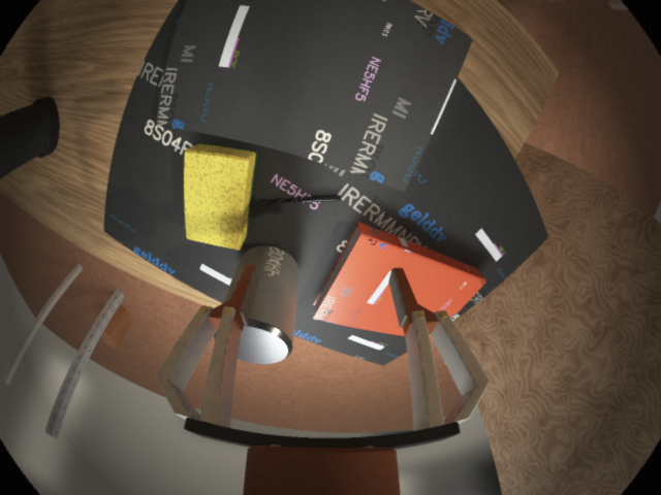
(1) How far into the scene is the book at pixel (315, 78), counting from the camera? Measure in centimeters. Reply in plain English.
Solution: From where the picture was taken, the book at pixel (315, 78) is about 14.8cm away.
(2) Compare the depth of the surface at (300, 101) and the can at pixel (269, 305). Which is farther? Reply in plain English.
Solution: Of the surface at (300, 101) and the can at pixel (269, 305), the more remote from the camera is the can at pixel (269, 305).
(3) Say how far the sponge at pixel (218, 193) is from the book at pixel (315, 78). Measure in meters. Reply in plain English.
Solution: The segment joining the sponge at pixel (218, 193) and the book at pixel (315, 78) has a length of 0.125m.
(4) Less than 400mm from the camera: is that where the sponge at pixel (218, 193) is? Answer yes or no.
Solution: Yes
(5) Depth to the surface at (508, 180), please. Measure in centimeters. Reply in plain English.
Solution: Measured from the camera, the surface at (508, 180) is 21.9cm away.
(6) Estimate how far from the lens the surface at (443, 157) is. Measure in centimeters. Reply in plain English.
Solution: The surface at (443, 157) lies at roughly 20.7cm from the camera.
